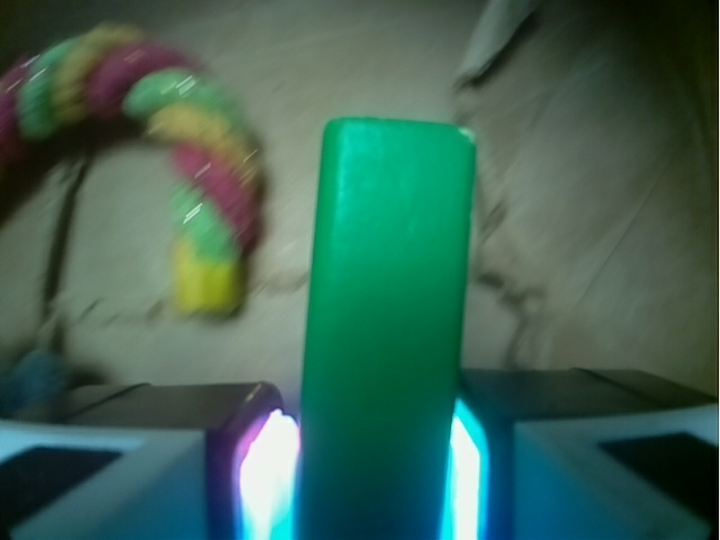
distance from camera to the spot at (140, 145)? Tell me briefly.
It's 3.5 inches away.

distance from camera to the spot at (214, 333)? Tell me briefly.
It's 3.2 inches away.

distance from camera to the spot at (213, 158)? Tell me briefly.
It's 2.8 inches away.

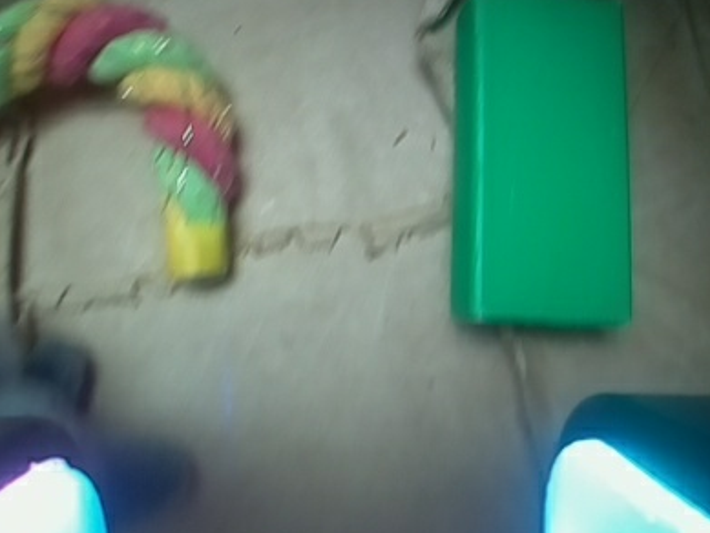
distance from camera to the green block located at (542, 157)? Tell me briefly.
It's 4.3 inches away.

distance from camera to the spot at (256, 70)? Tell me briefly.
It's 5.2 inches away.

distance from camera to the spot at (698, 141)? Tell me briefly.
It's 5.0 inches away.

